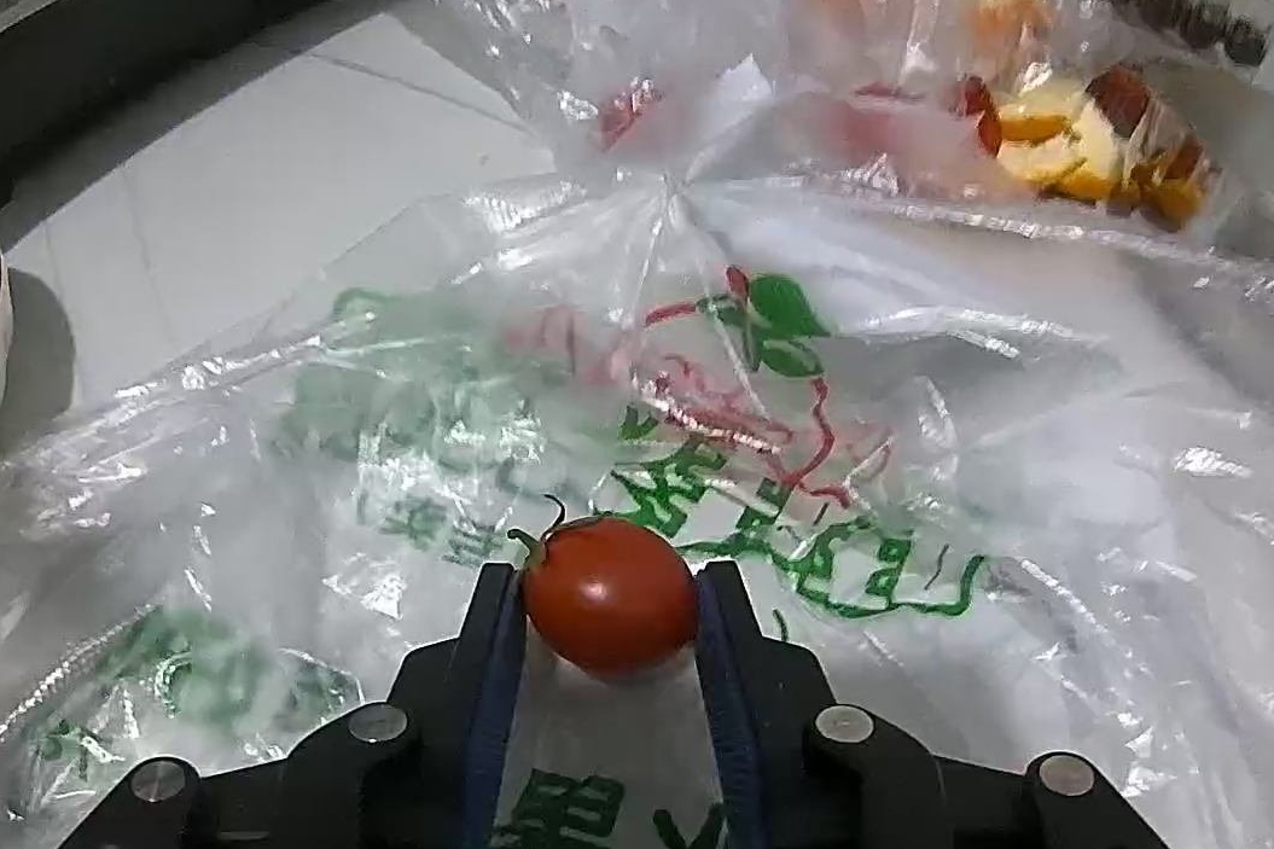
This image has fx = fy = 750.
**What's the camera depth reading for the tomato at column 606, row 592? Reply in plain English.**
The distance between the lens and the tomato at column 606, row 592 is 0.109 m.

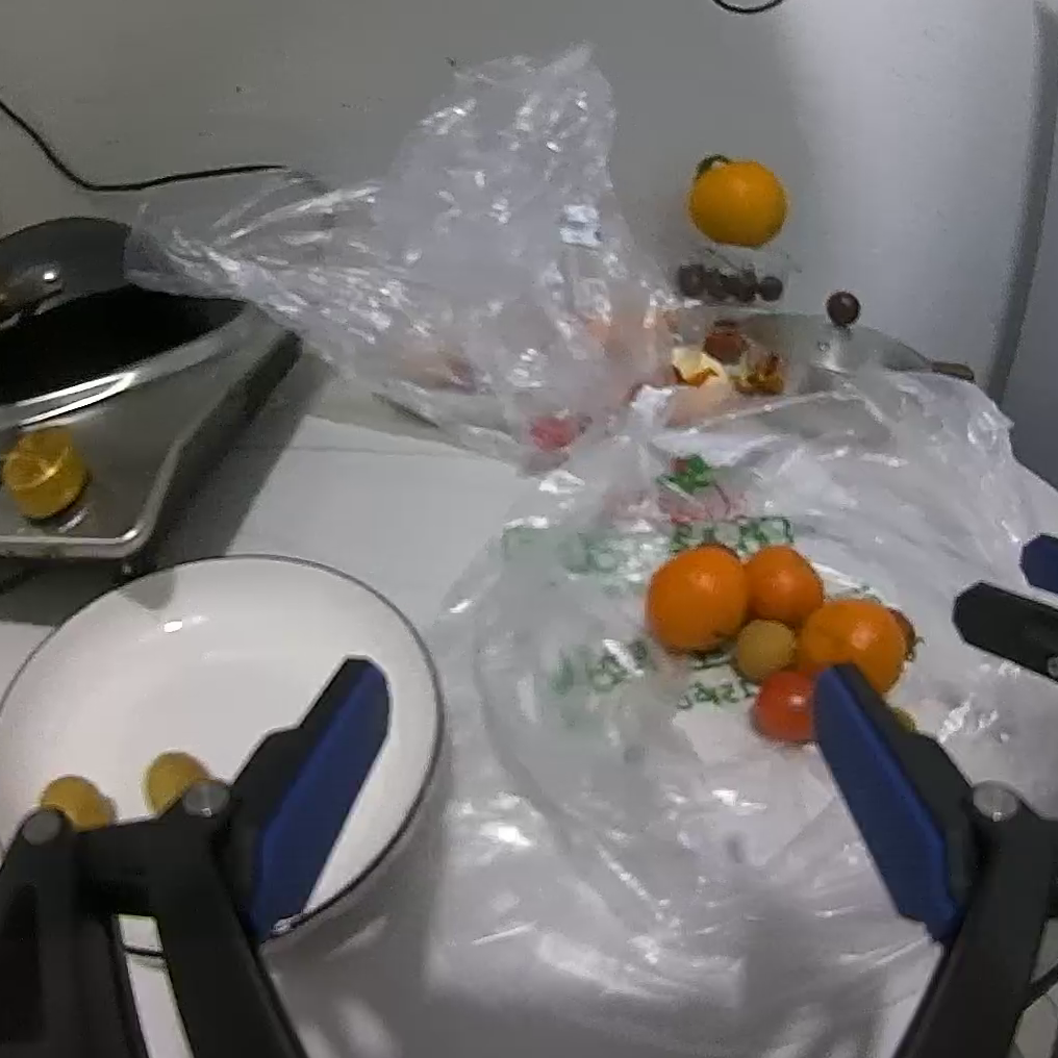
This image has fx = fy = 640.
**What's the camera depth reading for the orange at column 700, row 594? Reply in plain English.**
The distance between the lens and the orange at column 700, row 594 is 0.250 m.

